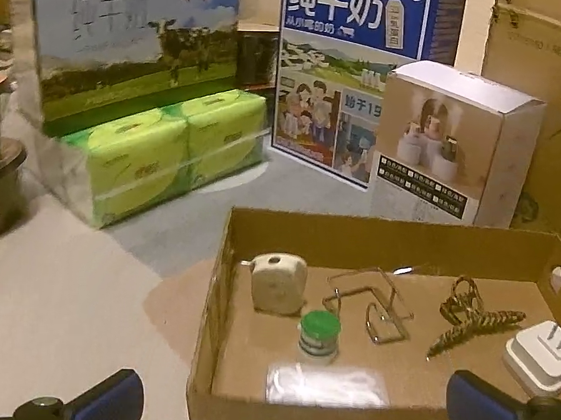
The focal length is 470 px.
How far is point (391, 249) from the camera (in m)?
0.439
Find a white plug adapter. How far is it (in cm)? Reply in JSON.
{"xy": [546, 358], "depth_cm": 33.4}
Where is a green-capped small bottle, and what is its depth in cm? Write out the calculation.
Location: (320, 338)
Edges: (319, 309), (319, 357)
Apparent size = 357 - 309 = 48 px
Physical size ≈ 3.6 cm
Distance from the camera = focal length × physical size / apparent size = 470 × 3.6 / 48 = 35.2 cm
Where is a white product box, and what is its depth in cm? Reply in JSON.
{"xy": [459, 146], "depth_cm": 40.1}
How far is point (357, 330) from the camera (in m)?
0.390
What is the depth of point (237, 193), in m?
0.562
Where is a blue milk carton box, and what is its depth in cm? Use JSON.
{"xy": [359, 65], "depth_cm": 52.4}
